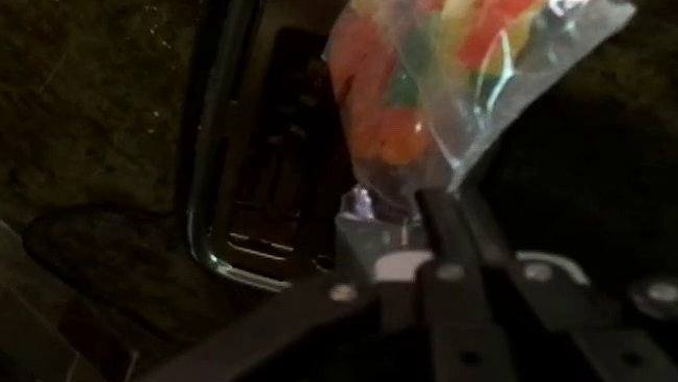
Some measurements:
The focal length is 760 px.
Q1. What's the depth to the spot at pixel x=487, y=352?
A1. Roughly 10.0 centimetres.

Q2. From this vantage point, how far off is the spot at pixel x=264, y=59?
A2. About 33.1 centimetres.

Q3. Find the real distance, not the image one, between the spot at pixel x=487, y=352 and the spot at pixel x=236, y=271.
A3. They're about 32.4 centimetres apart.

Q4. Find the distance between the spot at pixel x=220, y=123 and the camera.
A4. The camera is 35.5 centimetres from the spot at pixel x=220, y=123.

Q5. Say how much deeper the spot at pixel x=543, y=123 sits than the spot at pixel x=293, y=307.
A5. It's 44.2 centimetres deeper.

